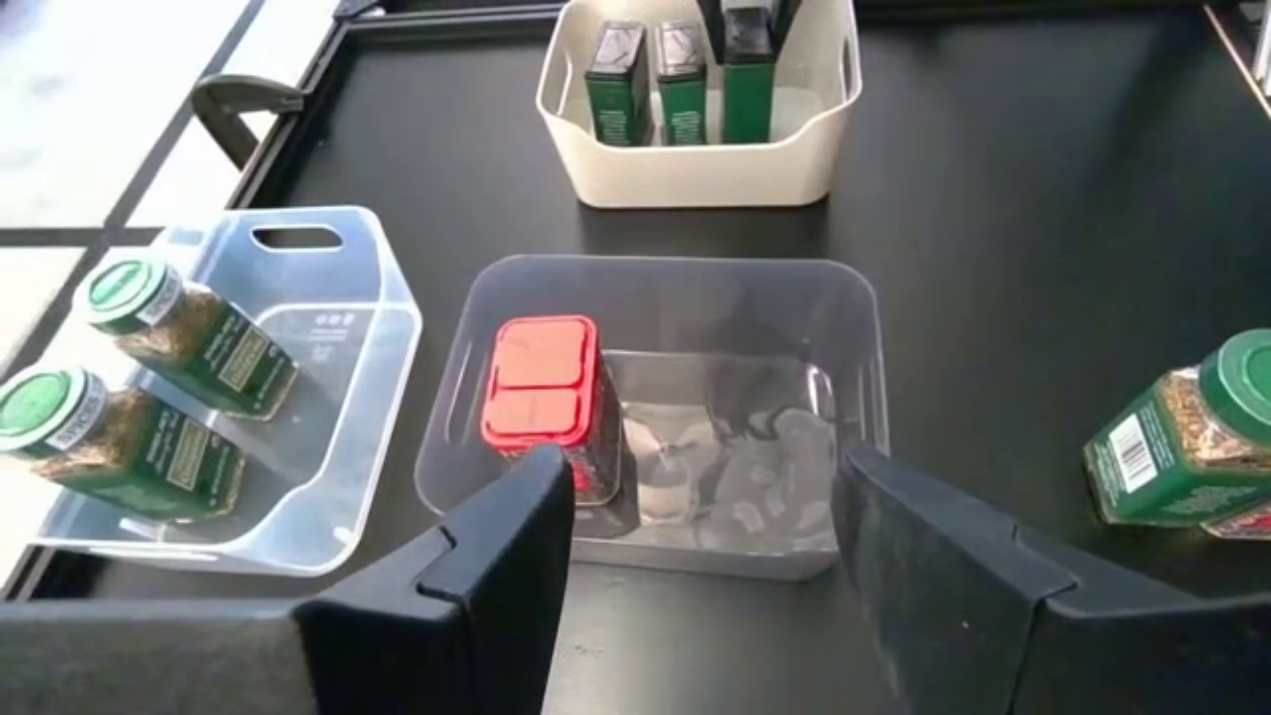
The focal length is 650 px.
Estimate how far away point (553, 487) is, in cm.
8.6
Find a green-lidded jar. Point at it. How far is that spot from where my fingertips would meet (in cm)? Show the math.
Where the fingertips would meet: at (701, 476), depth ≈ 11.0 cm
Green-lidded jar: at (108, 443), depth ≈ 28.7 cm
Forward = object depth − fingertip depth = 28.7 − 11.0 = 17.7 cm
Right of the fingertips ≈ -25.1 cm
Down from the fingertips ≈ 1.7 cm
Total distance = √(forward² + right² + down²) = √(17.7² + (-25.1)² + 1.7²) = 30.8 cm
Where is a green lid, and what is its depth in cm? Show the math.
Position in the image: (1238, 366)
Edge pixels: (1235, 336), (1235, 431)
Span in pixels = 431 − 336 = 95 px
Real span ≈ 3.6 cm
Depth = focal length × real span / span in pixels = 650 × 3.6 / 95 = 24.6 cm
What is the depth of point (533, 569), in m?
0.078
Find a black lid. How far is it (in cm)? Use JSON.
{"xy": [620, 46], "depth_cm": 41.0}
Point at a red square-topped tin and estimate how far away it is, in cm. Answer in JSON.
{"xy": [549, 390], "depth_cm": 28.2}
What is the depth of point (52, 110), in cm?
216.0
